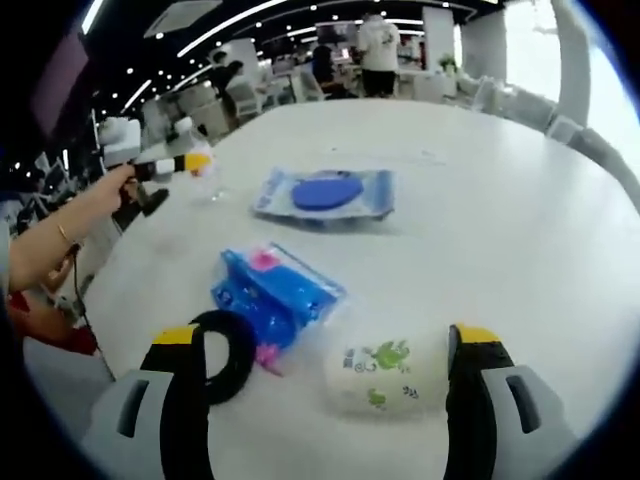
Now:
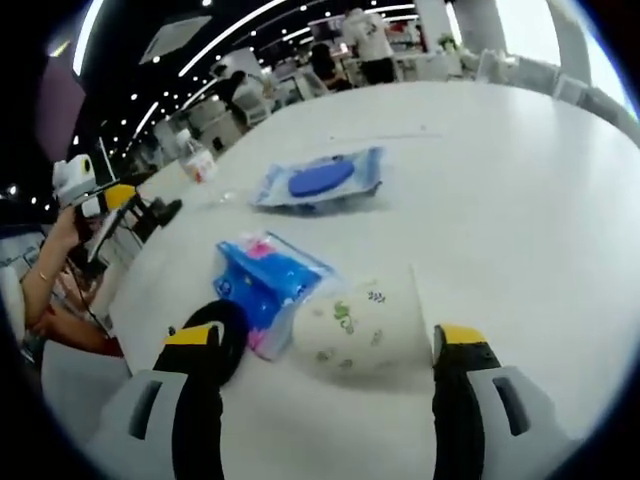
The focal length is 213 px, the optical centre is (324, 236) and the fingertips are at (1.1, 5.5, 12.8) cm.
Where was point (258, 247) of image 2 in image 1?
[263, 258]
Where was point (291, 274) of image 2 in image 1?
[302, 291]
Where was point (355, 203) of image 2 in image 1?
[363, 224]
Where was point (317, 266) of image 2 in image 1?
[327, 285]
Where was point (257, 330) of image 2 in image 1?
[266, 345]
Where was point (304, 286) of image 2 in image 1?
[315, 304]
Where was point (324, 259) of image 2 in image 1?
[334, 278]
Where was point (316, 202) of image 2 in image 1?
[325, 219]
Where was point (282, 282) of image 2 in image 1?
[293, 299]
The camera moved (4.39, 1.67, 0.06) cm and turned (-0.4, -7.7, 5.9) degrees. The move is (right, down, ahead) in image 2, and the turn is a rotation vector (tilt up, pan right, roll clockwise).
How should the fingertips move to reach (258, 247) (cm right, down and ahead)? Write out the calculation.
Match in image 1: (263, 258)
Lens distortion: small
Corrected for the turn = (263, 258) rotated by (0.4, 7.7, -5.9) degrees = (295, 260)
Parallax in x = 295 - 258 = 37 px
Pixels from centre = 295 - 324 = -29 px
Depth = (focal length * move right - pixels from centre * move ahead) / parallax = (213 * 4.39 - (-29) * 0.06) / 37 = (935.07 - (-1.74)) / 37 = 936.81 / 37 = 25.3 cm
Right of the camera ~ -8.1 cm
Down from the camera ~ 1.4 cm
Offset = (right, down, depth) - fingertips = (-8.1, 1.4, 25.3) - (1.1, 5.5, 12.8) = (-9.2, -4.1, 12.5) cm
Would closing now pinch that exact spot? no
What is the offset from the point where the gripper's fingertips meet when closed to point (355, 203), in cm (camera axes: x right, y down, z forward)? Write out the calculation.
Match in image 1: (363, 224)
Lens distortion: small
Corrected for the turn = (363, 224) rotated by (0.4, 7.7, -5.9) degrees = (392, 216)
Parallax in x = 392 - 355 = 37 px
Pixels from centre = 392 - 324 = 68 px
Depth = (focal length * move right - pixels from centre * move ahead) / parallax = (213 * 4.39 - 68 * 0.06) / 37 = (935.07 - 4.08) / 37 = 930.99 / 37 = 25.2 cm
Right of the camera = (x - centre x) * depth / focal length = (355 - 324) * 25.2 / 213 = 3.7 cm
Down from the camera = (y - centre y) * depth / focal length = (203 - 236) * 25.2 / 213 = -3.9 cm
Offset = (right, down, depth) - fingertips = (3.7, -3.9, 25.2) - (1.1, 5.5, 12.8) = (2.6, -9.4, 12.4) cm
Would closing now pinch that exact spot? no
